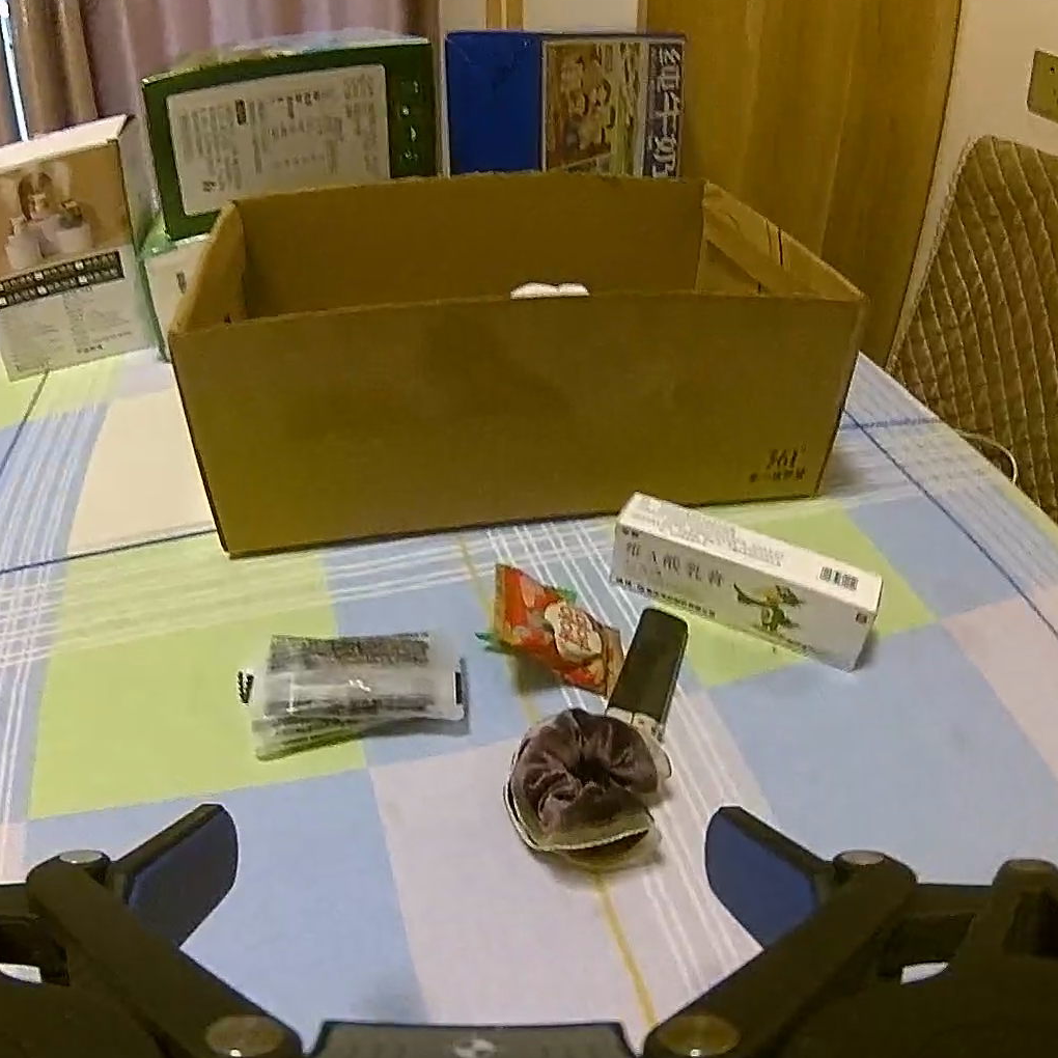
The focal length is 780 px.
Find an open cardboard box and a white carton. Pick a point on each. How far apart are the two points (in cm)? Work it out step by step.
Open cardboard box: at (516, 415), depth ≈ 35.5 cm
White carton: at (749, 581), depth ≈ 33.1 cm
Difference across the image ≈ 13.0 cm
Depth difference = 35.5 - 33.1 = 2.4 cm
Total distance = √(difference across the image² + depth difference²) = √(13.0² + 2.4²) = 13.2 cm
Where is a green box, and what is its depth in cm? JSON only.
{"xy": [293, 135], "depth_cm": 45.1}
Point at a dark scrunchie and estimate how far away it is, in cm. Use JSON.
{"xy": [583, 788], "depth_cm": 25.9}
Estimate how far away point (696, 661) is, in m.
0.340
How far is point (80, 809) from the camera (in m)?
0.284
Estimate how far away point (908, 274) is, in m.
0.954
